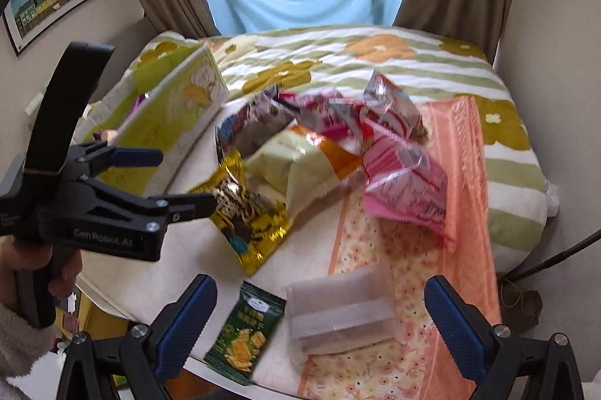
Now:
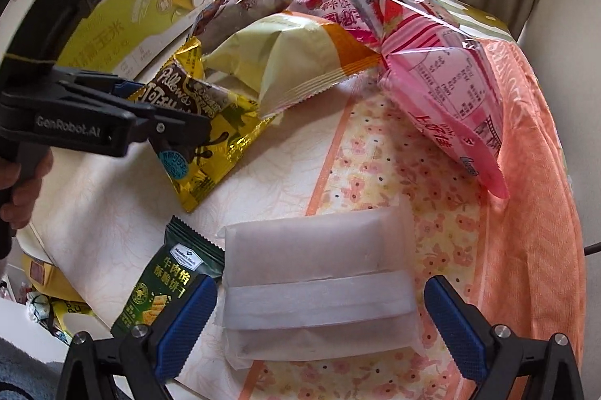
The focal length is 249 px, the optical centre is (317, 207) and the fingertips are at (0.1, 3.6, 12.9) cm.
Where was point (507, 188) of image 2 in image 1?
[452, 238]
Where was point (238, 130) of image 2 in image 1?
[278, 223]
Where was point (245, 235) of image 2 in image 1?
[297, 289]
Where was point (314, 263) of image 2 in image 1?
[337, 299]
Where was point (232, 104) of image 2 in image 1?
[273, 207]
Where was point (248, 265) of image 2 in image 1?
[301, 304]
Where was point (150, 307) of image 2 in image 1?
[237, 337]
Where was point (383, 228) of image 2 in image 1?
[372, 276]
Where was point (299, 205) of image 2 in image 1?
[323, 267]
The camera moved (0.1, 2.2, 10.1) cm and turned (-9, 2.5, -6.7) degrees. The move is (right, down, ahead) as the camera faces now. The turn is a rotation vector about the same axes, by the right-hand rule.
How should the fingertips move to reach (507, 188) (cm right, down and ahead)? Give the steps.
Same point in image 1: (452, 238)
Lens distortion: too large to triangulate
Depth ≈ 12.0 cm
Right of the camera ≈ 11.7 cm
Down from the camera ≈ -1.1 cm
From the fingertips = (right, down, depth) − fingertips = (11.7, -1.1, 12.0) − (0.1, 3.6, 12.9) = (11.6, -4.7, -0.9) cm
Would closing now pinch that exact spot? no
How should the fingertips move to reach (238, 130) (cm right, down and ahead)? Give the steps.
Same point in image 1: (278, 223)
Lens distortion: too large to triangulate
Depth ≈ 15.0 cm
Right of the camera ≈ -5.1 cm
Down from the camera ≈ -5.0 cm
From the fingertips = (right, down, depth) − fingertips = (-5.1, -5.0, 15.0) − (0.1, 3.6, 12.9) = (-5.2, -8.6, 2.1) cm
Would closing now pinch that exact spot? no
